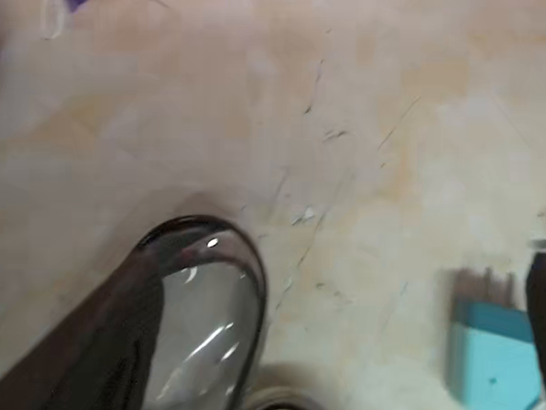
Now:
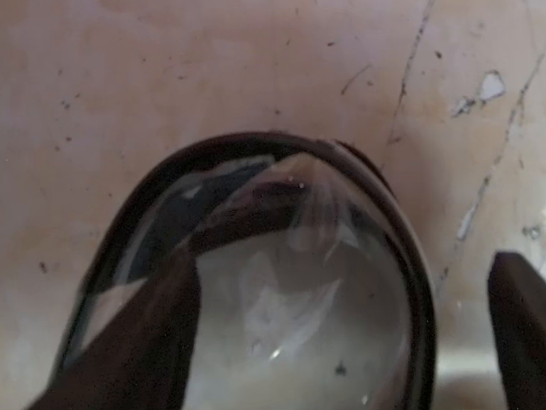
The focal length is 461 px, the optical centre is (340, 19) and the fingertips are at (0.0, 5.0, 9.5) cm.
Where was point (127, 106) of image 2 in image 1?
[130, 209]
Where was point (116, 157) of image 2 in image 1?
[119, 236]
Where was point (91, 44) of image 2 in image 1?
[120, 174]
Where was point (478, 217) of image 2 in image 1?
[296, 278]
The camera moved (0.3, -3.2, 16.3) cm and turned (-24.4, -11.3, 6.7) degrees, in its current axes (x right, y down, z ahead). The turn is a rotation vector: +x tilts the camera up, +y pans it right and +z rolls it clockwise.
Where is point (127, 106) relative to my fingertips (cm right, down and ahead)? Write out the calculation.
Match in image 1: (130, 209)
Lens distortion: small
With the camera's turn undone = (130, 209) rotated by (24.4, 11.3, -6.7) degrees = (254, 13)
Parallax in x = 254 - 127 = 127 px
Pixels from centre = 254 - 340 = -86 px
Depth = (focal length * move right - pixels from centre * move ahead) / parallax = (461 * 0.3 - (-86) * 16.3) / 127 = (138.3 - (-1401.8)) / 127 = 1540.1 / 127 = 12.1 cm
Right of the camera ~ -5.6 cm
Down from the camera ~ 2.1 cm
From the fingertips = (right, down, depth) - fingertips = (-5.6, 2.1, 12.1) - (0.0, 5.0, 9.5) = (-5.6, -2.9, 2.6) cm
Between the fingers? no
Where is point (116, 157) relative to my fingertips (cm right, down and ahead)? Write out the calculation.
Match in image 1: (119, 236)
Lens distortion: small
With the camera's turn undone = (119, 236) rotated by (24.4, 11.3, -6.7) degrees = (250, 34)
Parallax in x = 250 - 116 = 134 px
Pixels from centre = 250 - 340 = -90 px
Depth = (focal length * move right - pixels from centre * move ahead) / parallax = (461 * 0.3 - (-90) * 16.3) / 134 = (138.3 - (-1467)) / 134 = 1605.3 / 134 = 12.0 cm
Right of the camera ~ -5.8 cm
Down from the camera ~ 3.4 cm
From the fingertips = (right, down, depth) - fingertips = (-5.8, 3.4, 12.0) - (0.0, 5.0, 9.5) = (-5.8, -1.6, 2.5) cm
Between the fingers? no
